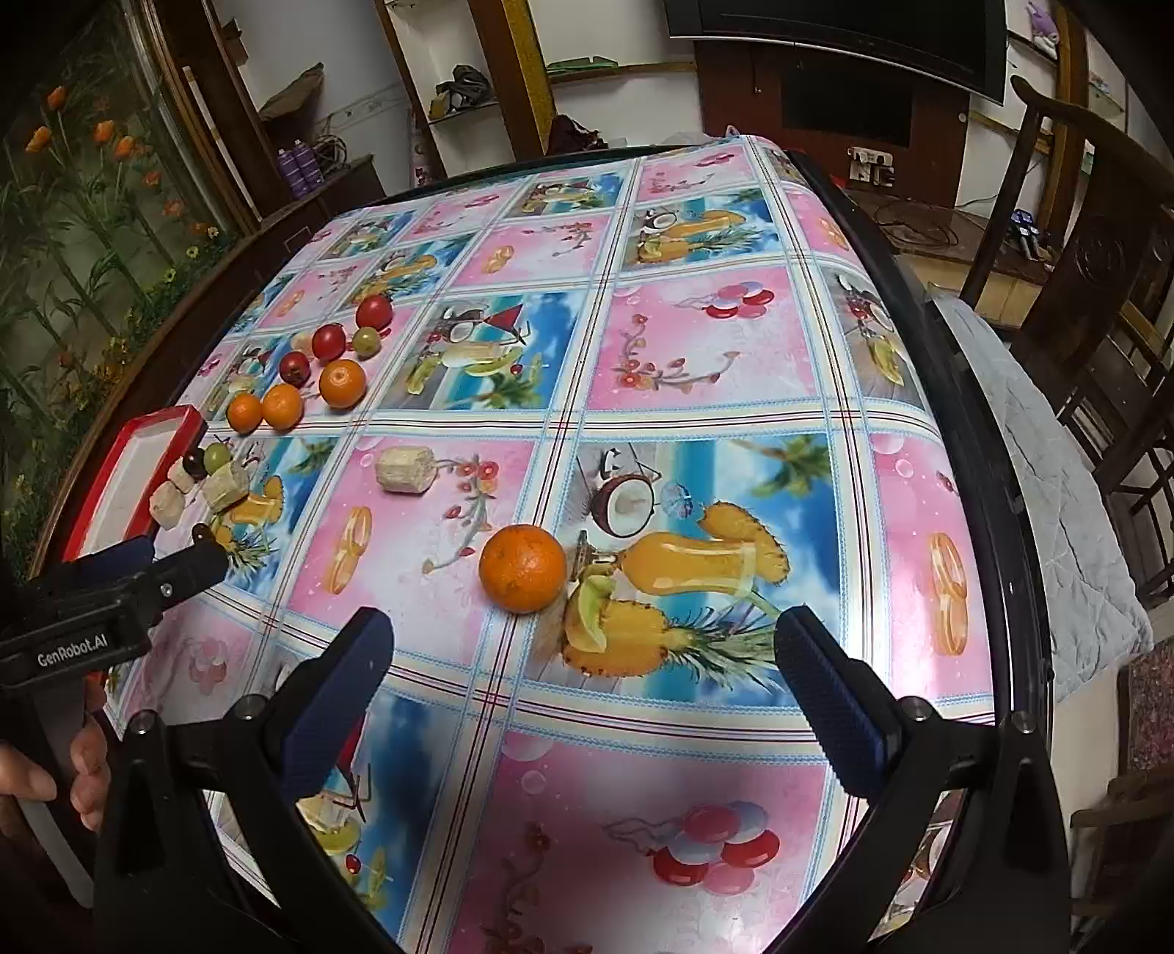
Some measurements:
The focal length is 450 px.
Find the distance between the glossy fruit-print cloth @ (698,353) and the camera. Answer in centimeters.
The depth is 23.9cm.

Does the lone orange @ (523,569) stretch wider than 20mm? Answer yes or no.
yes

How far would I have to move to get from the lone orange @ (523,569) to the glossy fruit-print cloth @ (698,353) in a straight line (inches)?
roughly 6.1in

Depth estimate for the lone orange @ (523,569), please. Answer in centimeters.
16.4cm from the camera.

